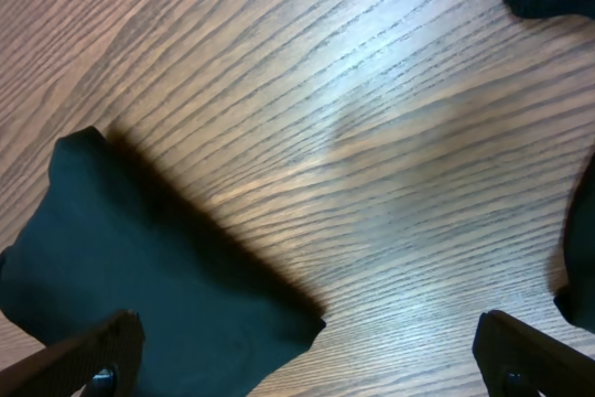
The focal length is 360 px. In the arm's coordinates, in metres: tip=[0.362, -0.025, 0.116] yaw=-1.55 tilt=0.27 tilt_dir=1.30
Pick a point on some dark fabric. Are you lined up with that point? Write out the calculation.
Dark fabric: at (117, 249)
Where the gripper would land: (365, 185)
Gap right in the picture ≈ -0.148 m
Gap up in the picture ≈ -0.043 m
Picture right, in the arm's axes = (cos(yaw), sin(yaw)) = (cos(-1.55), sin(-1.55)) = (0.021, -1.000)
Picture up, in the arm's axes = (-sin(yaw), cos(yaw)) = (1.000, 0.021)
Move = gap right × picture right + gap up × picture up = -0.148 × (0.021, -1.000) + (-0.043) × (1.000, 0.021) = (-0.046, 0.147) m
Target = tip + move = (0.362, -0.025) + (-0.046, 0.147) = (0.316, 0.122) m
Length of the move = √((-0.046)² + 0.147²) = 0.154 m
Lined up (within 0.02 m)? 0.154 ≥ 0.02, so no
